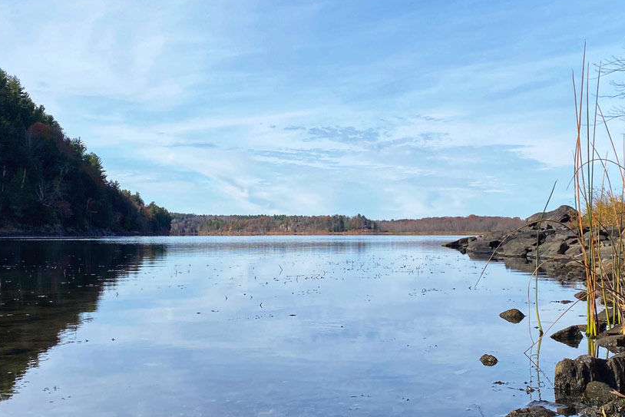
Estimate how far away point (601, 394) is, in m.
6.070
